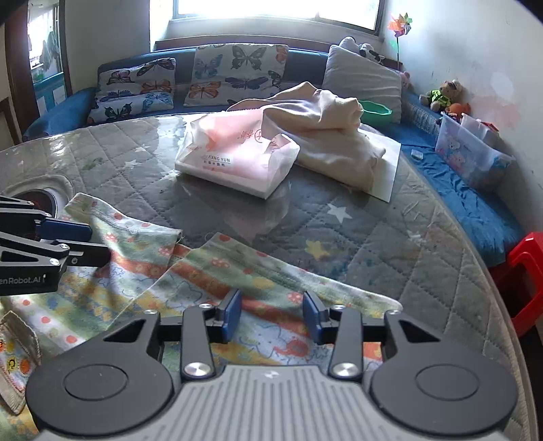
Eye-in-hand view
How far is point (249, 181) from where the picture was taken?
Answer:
Roughly 24.2 cm
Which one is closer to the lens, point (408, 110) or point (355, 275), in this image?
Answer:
Point (355, 275)
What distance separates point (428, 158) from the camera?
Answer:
Roughly 109.2 cm
